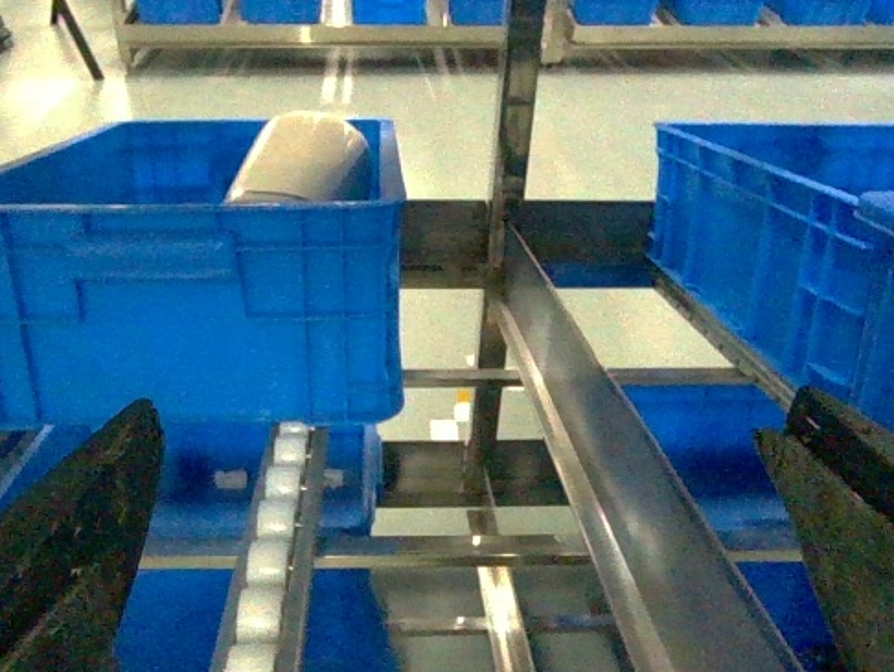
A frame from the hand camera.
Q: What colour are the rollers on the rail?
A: The rollers are white.
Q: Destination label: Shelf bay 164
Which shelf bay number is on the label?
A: The label says shelf bay 164.
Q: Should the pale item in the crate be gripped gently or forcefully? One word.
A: Gently
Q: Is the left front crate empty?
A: No, something is inside.
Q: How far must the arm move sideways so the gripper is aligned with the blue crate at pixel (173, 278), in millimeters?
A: Left by 157 millimetres.
